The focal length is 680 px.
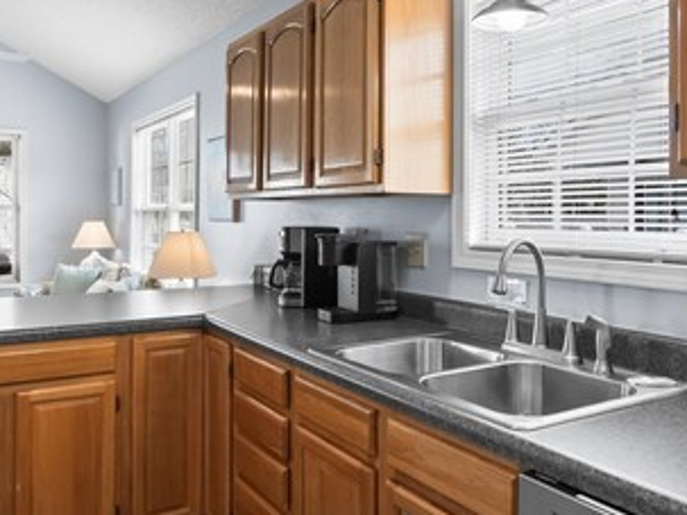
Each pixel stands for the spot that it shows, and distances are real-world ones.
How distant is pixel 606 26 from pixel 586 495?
1290 mm

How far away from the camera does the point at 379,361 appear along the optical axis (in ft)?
6.96

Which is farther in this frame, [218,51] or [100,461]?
[218,51]

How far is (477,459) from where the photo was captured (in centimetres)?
135

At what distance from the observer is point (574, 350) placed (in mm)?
1841

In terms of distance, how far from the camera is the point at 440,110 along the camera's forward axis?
2350 millimetres

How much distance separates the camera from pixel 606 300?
6.16ft

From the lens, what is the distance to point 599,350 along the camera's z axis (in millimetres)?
1721

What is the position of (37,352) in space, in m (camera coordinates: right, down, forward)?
(-1.04, 0.32, 2.36)

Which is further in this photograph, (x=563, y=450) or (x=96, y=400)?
(x=96, y=400)

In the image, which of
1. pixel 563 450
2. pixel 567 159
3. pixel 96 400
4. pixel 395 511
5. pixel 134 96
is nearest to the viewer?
pixel 563 450

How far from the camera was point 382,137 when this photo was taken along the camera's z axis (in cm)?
222

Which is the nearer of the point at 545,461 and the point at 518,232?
the point at 545,461

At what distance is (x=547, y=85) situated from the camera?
2.04m

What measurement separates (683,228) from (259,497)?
152 cm

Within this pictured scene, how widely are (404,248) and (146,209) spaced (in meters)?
3.92

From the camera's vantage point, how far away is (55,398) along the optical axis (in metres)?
2.40

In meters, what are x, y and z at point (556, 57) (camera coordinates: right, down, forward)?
(0.65, -0.61, 2.01)

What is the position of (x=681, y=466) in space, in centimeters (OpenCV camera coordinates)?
(54, 33, 111)

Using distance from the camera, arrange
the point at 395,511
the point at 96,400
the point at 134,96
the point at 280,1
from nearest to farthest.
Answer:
the point at 395,511
the point at 96,400
the point at 280,1
the point at 134,96

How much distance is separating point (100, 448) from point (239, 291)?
115cm

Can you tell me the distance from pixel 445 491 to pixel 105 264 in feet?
16.4

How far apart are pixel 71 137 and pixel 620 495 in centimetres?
688
